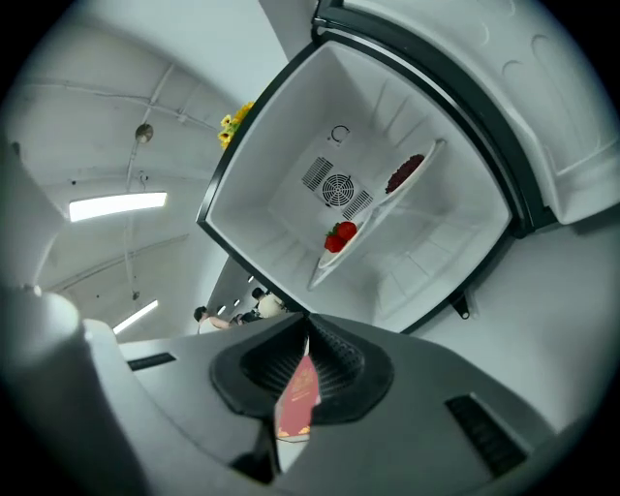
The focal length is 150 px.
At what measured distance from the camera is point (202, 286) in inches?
129.55

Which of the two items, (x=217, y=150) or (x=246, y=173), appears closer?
(x=246, y=173)

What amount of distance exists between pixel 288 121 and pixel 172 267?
487.1 centimetres

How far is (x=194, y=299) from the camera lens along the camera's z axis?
3506 mm

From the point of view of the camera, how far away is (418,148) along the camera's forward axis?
0.728ft

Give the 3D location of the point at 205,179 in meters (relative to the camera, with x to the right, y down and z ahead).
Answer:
(-1.963, -1.233, 2.326)

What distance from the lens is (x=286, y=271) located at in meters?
0.28

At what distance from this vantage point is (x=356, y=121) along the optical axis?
29.4cm

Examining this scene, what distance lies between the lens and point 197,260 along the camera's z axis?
3.08m

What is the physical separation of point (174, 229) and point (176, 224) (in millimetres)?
133

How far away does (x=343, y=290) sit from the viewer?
0.35 m

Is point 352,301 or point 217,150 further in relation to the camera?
point 217,150

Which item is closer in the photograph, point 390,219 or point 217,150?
point 390,219

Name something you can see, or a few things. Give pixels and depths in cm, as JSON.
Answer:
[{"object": "fan grille", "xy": [340, 188], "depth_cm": 36.4}]

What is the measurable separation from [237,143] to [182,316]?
6.02 metres

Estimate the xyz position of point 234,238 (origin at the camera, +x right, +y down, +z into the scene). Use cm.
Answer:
(-13.8, -1.0, 25.6)

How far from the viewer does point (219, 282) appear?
3284mm

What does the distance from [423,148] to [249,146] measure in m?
0.31
